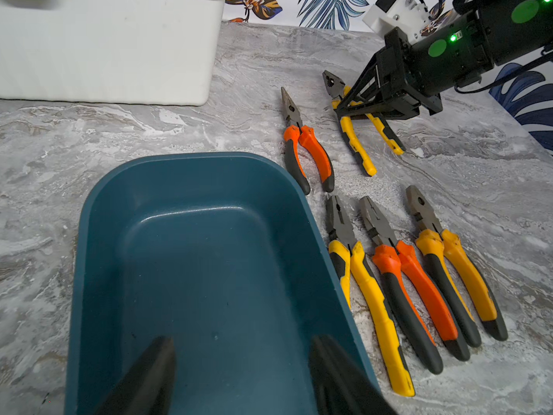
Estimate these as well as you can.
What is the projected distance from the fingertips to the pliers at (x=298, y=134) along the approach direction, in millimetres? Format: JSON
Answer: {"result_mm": 266}
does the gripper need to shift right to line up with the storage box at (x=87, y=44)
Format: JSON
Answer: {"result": false}
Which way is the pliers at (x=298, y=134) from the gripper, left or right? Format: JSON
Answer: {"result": "right"}
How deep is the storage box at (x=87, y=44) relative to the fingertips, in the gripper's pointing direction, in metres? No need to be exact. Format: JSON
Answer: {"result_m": 0.21}
